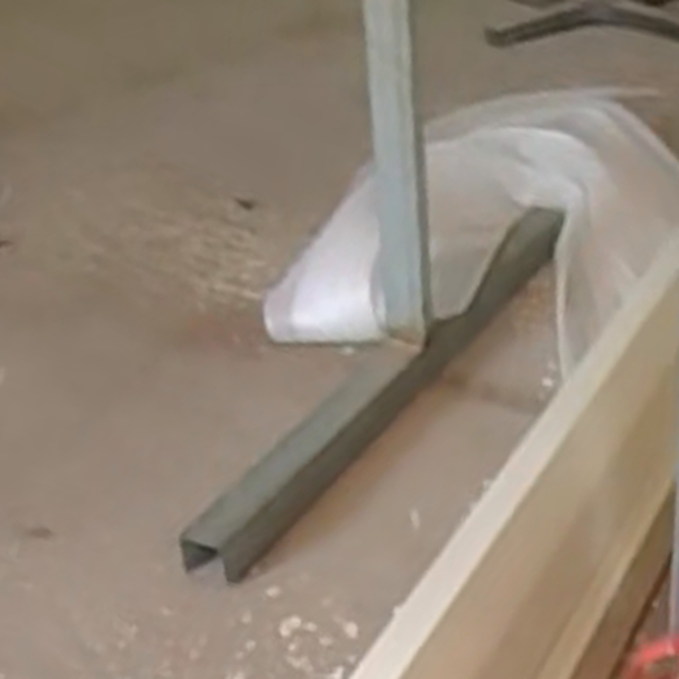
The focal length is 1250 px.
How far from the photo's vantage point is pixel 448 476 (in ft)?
4.13

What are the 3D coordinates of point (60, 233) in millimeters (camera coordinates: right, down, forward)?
(-371, -138, 1756)

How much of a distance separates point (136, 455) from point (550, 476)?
1.764 feet

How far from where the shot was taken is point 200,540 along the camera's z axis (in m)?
1.15

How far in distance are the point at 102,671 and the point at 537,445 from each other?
42.9 cm

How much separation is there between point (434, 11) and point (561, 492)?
157.3cm

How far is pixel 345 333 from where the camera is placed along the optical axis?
1479 mm

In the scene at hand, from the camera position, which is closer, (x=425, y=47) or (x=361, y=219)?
(x=361, y=219)

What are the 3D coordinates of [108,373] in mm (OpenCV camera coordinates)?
(-260, 42, 1465)

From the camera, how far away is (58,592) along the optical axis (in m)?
1.18

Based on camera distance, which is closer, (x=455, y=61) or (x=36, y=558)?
(x=36, y=558)

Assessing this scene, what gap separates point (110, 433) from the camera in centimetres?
135.6

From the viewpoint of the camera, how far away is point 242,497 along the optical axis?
1163 mm

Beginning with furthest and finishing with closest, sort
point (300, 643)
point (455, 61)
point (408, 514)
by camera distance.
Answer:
point (455, 61), point (408, 514), point (300, 643)

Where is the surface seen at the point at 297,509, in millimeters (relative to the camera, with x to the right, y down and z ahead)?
(-41, 165, 1215)

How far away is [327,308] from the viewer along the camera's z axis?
147.5 cm

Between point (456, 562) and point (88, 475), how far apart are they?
555mm

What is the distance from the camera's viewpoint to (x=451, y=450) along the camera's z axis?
4.251 feet

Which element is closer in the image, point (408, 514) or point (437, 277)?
point (408, 514)

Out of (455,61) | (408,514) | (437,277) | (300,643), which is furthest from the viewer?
(455,61)

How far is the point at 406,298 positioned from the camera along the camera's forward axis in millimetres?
1364

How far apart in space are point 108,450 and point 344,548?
0.30 metres

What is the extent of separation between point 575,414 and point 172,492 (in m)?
0.47
